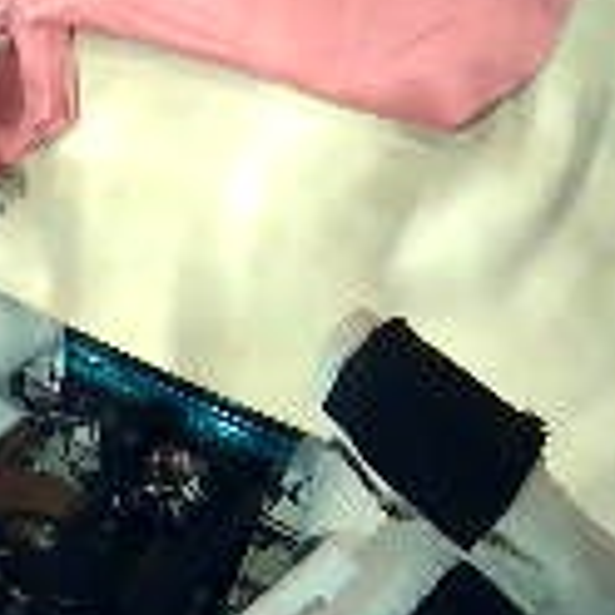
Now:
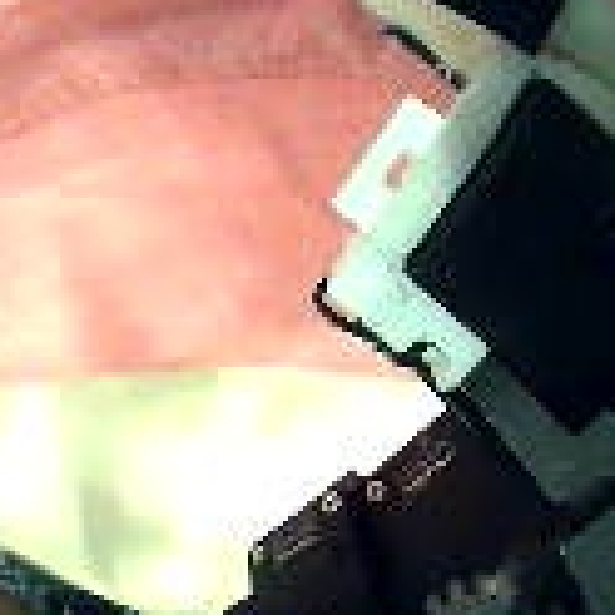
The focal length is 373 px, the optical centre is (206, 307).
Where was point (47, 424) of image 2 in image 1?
[151, 111]
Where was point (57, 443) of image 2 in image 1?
[159, 134]
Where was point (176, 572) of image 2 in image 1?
[276, 304]
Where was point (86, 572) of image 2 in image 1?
[164, 334]
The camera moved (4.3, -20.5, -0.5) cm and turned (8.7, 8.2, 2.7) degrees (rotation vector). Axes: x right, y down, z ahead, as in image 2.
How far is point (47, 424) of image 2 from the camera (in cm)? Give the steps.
In image 1: (151, 111)
Lens distortion: too large to triangulate
Depth by eye ~ 28.6 cm
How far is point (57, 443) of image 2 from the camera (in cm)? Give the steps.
In image 1: (159, 134)
Lens distortion: too large to triangulate
Depth by eye ~ 29.0 cm
